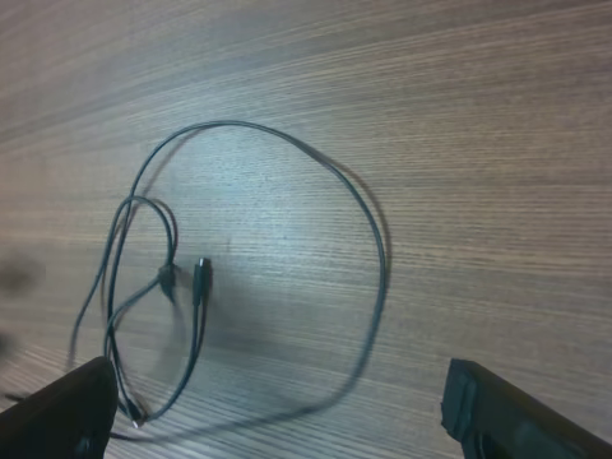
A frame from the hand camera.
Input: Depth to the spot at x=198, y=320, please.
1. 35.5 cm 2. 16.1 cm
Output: 1
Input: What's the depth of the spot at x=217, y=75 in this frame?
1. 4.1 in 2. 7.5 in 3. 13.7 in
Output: 3
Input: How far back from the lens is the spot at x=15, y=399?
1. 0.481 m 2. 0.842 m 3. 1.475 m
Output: 1
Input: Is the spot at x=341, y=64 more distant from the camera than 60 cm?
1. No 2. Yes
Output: 1
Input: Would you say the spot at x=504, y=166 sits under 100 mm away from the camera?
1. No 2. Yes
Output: 1
